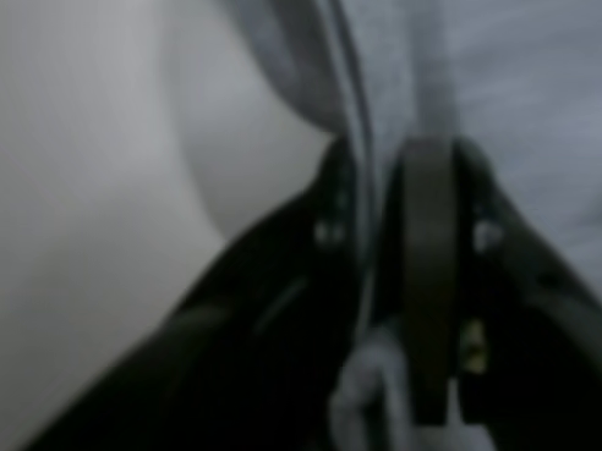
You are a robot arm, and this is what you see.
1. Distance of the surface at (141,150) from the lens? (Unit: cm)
20.1 cm
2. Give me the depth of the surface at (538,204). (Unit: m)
0.157 m
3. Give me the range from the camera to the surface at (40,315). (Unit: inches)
8.1 in
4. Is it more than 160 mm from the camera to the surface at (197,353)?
nope
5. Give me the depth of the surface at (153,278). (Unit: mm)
198 mm
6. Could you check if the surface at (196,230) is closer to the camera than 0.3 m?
yep
